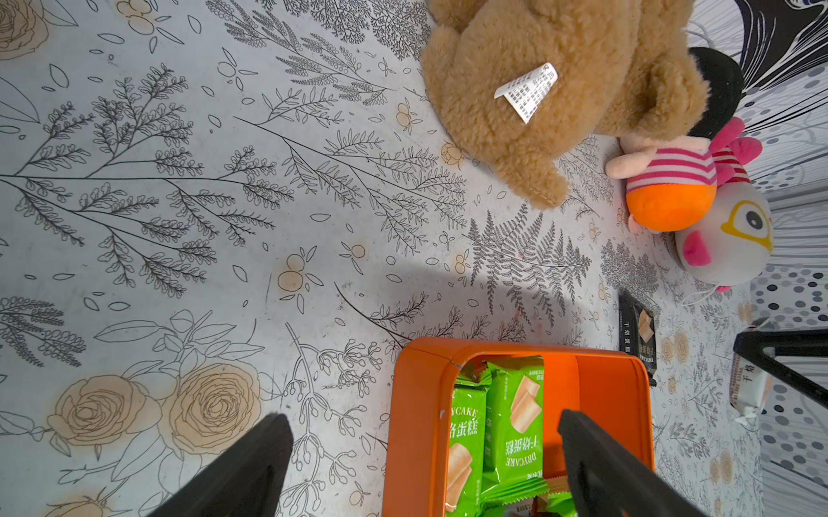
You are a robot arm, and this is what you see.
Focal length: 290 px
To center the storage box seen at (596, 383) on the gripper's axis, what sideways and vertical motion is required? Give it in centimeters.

It's 15.4 centimeters right and 11.5 centimeters down in the gripper's frame.

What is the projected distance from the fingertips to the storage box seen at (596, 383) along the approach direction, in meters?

0.118 meters ahead.

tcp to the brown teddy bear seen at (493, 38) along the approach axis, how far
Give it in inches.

Looks like 5.5 inches.

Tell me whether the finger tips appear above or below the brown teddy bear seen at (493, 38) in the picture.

In the picture, the finger tips are below the brown teddy bear seen at (493, 38).

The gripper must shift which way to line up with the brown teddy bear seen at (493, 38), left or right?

I'm going with right.

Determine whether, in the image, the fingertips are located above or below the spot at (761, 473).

In the image, the fingertips are above the spot at (761, 473).

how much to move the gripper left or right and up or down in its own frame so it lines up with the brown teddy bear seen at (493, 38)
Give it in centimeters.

Shift 4.3 centimeters right and 11.9 centimeters up.

